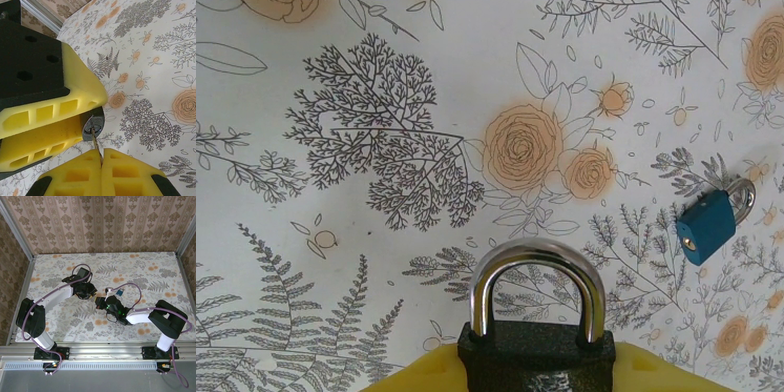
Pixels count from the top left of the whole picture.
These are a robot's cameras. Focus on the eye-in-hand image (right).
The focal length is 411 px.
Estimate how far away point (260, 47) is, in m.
0.130
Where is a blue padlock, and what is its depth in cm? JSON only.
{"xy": [708, 227], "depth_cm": 25.2}
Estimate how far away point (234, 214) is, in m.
0.142
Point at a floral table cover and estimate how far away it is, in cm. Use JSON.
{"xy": [354, 93], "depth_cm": 14.8}
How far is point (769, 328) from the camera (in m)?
0.366
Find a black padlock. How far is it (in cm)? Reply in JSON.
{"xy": [537, 371], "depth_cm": 8.1}
